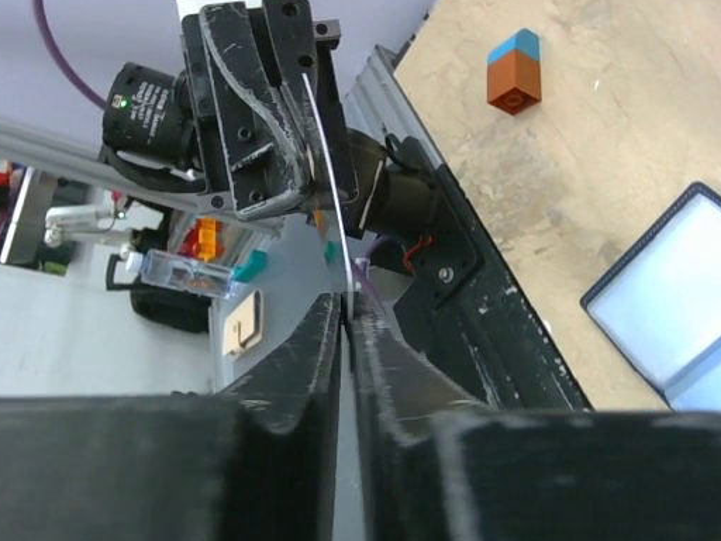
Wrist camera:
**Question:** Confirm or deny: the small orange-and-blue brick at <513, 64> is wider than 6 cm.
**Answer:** no

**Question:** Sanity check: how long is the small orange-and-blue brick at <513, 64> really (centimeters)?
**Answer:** approx. 6.5 cm

